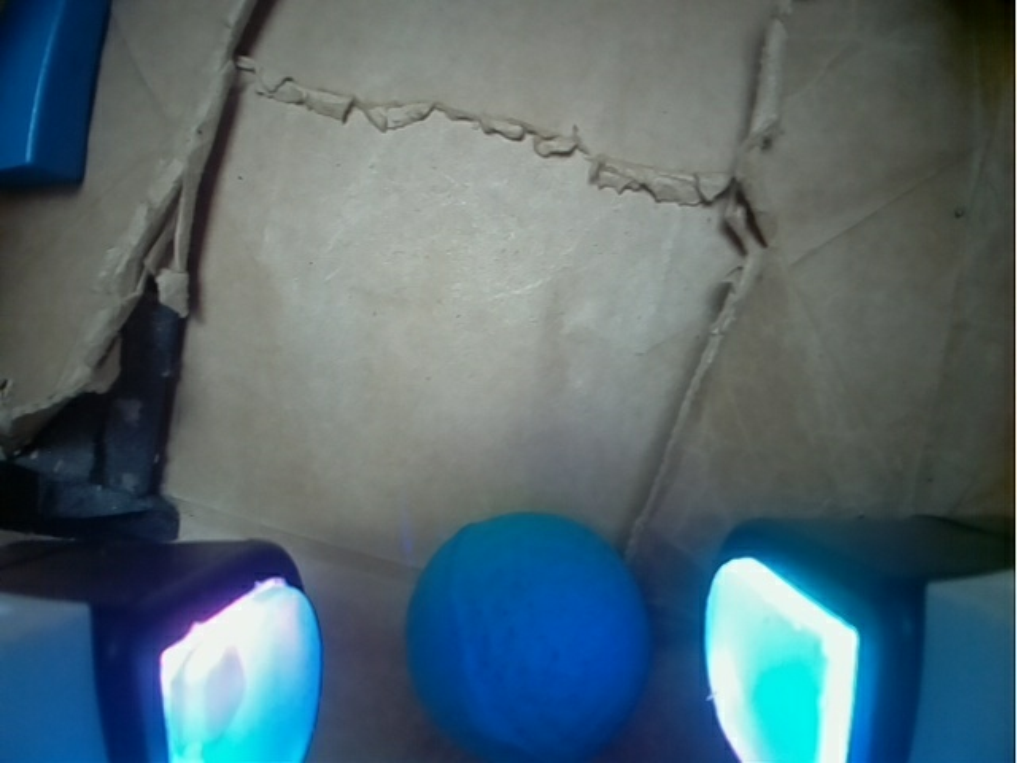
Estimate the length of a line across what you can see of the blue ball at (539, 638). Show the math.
True span ≈ 3.8 cm
Edges: (407, 638), (649, 638)
Span in the image = 649 - 407 = 242 px
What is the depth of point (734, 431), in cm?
10.3
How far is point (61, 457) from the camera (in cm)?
10.4
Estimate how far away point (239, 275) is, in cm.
11.0
